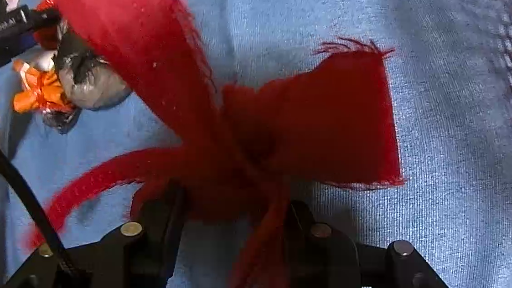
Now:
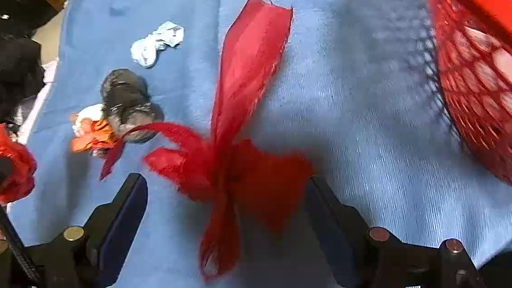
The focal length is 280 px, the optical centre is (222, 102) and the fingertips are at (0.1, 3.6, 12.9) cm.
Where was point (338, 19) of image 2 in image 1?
out of view
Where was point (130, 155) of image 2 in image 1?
[89, 125]
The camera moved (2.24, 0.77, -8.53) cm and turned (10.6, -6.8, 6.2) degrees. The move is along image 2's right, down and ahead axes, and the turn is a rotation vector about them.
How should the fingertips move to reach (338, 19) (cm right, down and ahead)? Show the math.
Same point in image 1: out of view, so can't triangulate
Estimated depth: about 23.5 cm
Right of the camera: about 10.7 cm
Down from the camera: about -7.6 cm
Offset = (right, down, depth) - fingertips = (10.7, -7.6, 23.5) - (0.1, 3.6, 12.9) = (10.6, -11.2, 10.6) cm
If I closed now, would that point be between the fingertips? no
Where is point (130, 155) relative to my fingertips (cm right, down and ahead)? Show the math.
Same point in image 1: (89, 125)
Lens distortion: large, but it mostly cancels out here
Without the rotation = (89, 125) rotated by (-10.6, 6.8, -6.2) degrees = (130, 189)
Shift in y = 189 - 155 = 34 px
Pixels from centre = 189 - 102 = 87 px
Depth = (focal length * move down - pixels from centre * move ahead) / shift = (280 * 0.77 - 87 * (-8.53)) / 34 = (215.6 - (-742.11)) / 34 = 957.71 / 34 = 28.2 cm
Right of the camera: about -9.7 cm
Down from the camera: about 5.7 cm
Offset = (right, down, depth) - fingertips = (-9.7, 5.7, 28.2) - (0.1, 3.6, 12.9) = (-9.8, 2.1, 15.3) cm
If I closed now, would that point be between the fingertips? no
